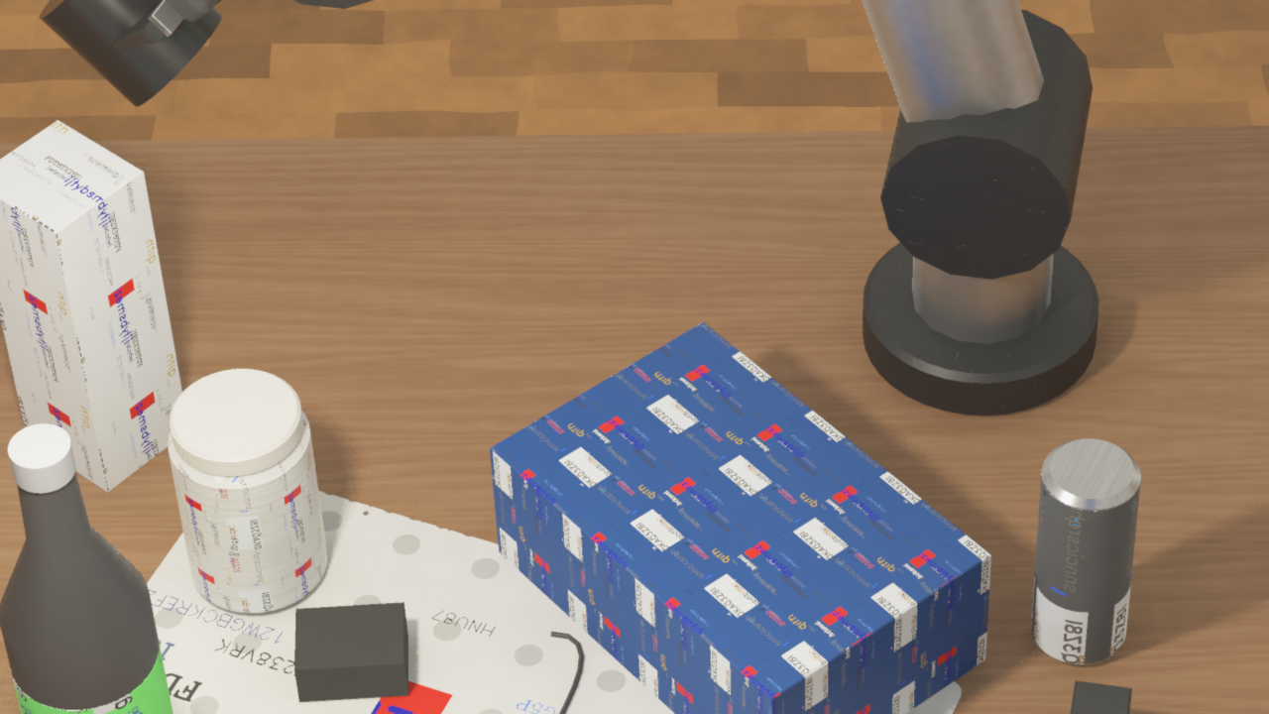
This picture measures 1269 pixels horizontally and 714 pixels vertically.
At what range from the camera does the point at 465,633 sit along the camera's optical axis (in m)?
1.98

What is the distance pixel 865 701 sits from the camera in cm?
188.6

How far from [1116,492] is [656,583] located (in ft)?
0.82

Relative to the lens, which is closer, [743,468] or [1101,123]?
[743,468]

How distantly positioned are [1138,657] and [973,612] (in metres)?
0.11

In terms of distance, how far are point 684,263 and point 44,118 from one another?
5.135 feet

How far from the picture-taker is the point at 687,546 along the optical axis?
1900 millimetres

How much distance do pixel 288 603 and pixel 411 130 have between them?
5.347 feet

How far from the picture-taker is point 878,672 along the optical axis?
1.88 m

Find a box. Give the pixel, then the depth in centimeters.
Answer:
(85, 302), 197.0 centimeters

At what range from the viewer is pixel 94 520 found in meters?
2.05

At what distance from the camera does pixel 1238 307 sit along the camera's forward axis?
7.046 ft

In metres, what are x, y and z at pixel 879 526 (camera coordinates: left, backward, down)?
(-0.134, -1.906, 0.092)

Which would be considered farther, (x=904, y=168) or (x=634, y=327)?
(x=634, y=327)

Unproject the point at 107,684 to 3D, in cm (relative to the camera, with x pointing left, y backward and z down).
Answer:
(26.4, -174.3, 16.4)

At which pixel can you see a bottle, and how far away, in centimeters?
(74, 599), 171.4 centimeters

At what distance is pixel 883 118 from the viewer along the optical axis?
3563 millimetres

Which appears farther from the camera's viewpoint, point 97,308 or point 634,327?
point 634,327

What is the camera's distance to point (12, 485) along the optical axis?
2.07m
